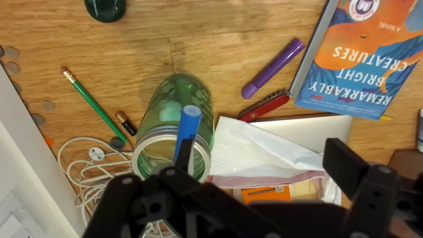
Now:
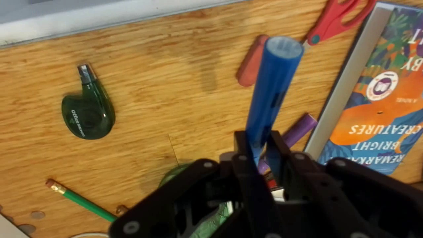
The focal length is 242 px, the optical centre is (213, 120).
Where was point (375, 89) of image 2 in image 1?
[357, 7]
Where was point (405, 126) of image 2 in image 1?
[389, 59]
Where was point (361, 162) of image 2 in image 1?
[345, 94]
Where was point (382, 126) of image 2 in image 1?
[366, 54]
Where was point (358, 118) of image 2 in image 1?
[341, 38]
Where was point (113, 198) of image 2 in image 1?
[114, 102]
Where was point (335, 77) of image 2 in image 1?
[324, 2]
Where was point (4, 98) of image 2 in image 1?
out of view
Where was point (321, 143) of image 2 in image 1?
[307, 67]
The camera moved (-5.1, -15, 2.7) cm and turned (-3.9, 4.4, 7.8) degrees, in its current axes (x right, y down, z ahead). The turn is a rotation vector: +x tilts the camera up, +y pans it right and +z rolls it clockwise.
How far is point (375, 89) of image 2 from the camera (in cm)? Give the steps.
In image 1: (357, 7)
Lens distortion: small
With the camera's turn undone = (357, 7) rotated by (3.9, -4.4, -7.8) degrees = (320, -26)
Shift in y = -26 - 89 = -115 px
Pixels from centre = -26 - 120 = -146 px
Depth = (focal length × move down - pixels from centre × move ahead) / shift = (242 × (-15) - (-146) × 2.7) / (-115) = (-3630 - (-394.2)) / (-115) = -3235.8 / (-115) = 28.1 cm
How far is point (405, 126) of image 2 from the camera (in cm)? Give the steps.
In image 1: (389, 59)
Lens distortion: small
With the camera's turn undone = (389, 59) rotated by (3.9, -4.4, -7.8) degrees = (355, 23)
Shift in y = 23 - 126 = -103 px
Pixels from centre = 23 - 120 = -97 px
Depth = (focal length × move down - pixels from centre × move ahead) / shift = (242 × (-15) - (-97) × 2.7) / (-103) = (-3630 - (-261.9)) / (-103) = -3368.1 / (-103) = 32.7 cm
